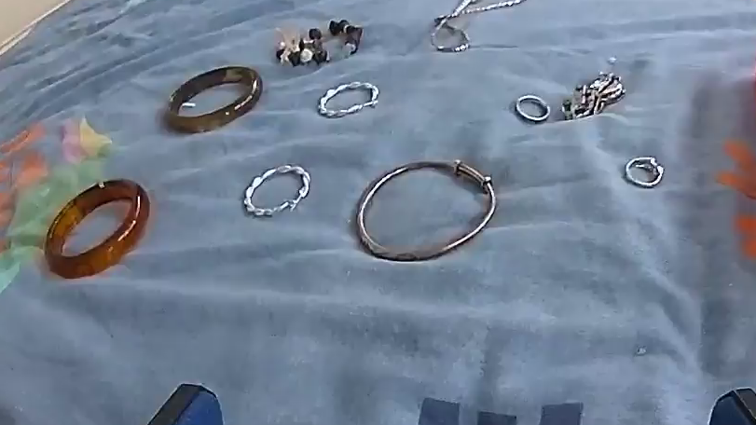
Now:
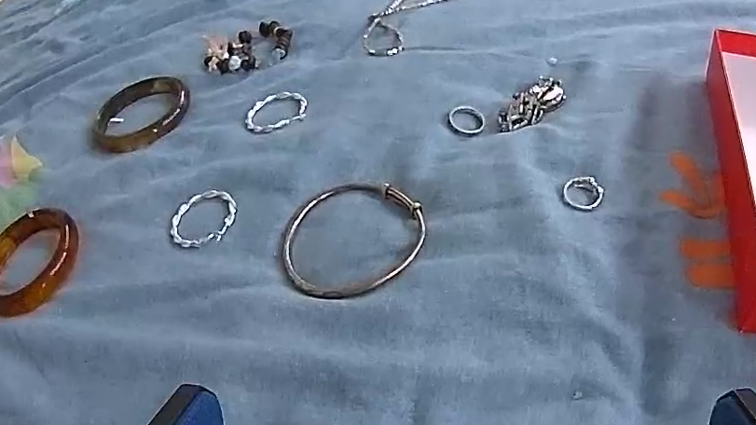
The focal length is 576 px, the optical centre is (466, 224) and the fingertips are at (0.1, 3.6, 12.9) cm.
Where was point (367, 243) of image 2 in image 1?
[439, 212]
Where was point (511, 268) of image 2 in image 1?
[577, 234]
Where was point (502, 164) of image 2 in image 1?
[568, 145]
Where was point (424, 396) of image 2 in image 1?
[494, 348]
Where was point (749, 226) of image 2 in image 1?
out of view
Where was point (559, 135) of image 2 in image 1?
[621, 122]
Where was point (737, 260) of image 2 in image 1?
out of view
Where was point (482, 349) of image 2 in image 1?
[550, 306]
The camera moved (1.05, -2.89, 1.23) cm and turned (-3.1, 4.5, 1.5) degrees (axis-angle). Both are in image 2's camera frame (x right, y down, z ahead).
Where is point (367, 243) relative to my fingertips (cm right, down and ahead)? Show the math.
Match in image 1: (439, 212)
Lens distortion: small
Corrected for the turn = (439, 212) rotated by (3.1, -4.5, -1.5) degrees = (393, 182)
Disparity in y = 182 - 243 = -61 px
Pixels from centre = 182 - 224 = -42 px
Depth = (focal length * move down - pixels from centre * move ahead) / disparity = (576 * (-2.89) - (-42) * 1.23) / (-61) = (-1664.64 - (-51.66)) / (-61) = -1612.98 / (-61) = 26.4 cm
Right of the camera = (x - centre x) * depth / focal length = (367 - 466) * 26.4 / 576 = -4.5 cm
Down from the camera = (y - centre y) * depth / focal length = (243 - 224) * 26.4 / 576 = 0.9 cm
From the fingertips = (right, down, depth) - fingertips = (-4.5, 0.9, 26.4) - (0.1, 3.6, 12.9) = (-4.6, -2.7, 13.5) cm
Is that point where the fingertips would close? no
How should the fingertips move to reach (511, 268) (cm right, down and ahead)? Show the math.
Match in image 1: (577, 234)
Lens distortion: small
Corrected for the turn = (577, 234) rotated by (3.1, -4.5, -1.5) degrees = (531, 201)
Disparity in y = 201 - 268 = -67 px
Pixels from centre = 201 - 224 = -23 px
Depth = (focal length * move down - pixels from centre * move ahead) / disparity = (576 * (-2.89) - (-23) * 1.23) / (-67) = (-1664.64 - (-28.29)) / (-67) = -1636.35 / (-67) = 24.4 cm
Right of the camera = (x - centre x) * depth / focal length = (511 - 466) * 24.4 / 576 = 1.9 cm
Down from the camera = (y - centre y) * depth / focal length = (268 - 224) * 24.4 / 576 = 1.9 cm
From the fingertips = (right, down, depth) - fingertips = (1.9, 1.9, 24.4) - (0.1, 3.6, 12.9) = (1.8, -1.7, 11.5) cm
Is that point where the fingertips would close? no
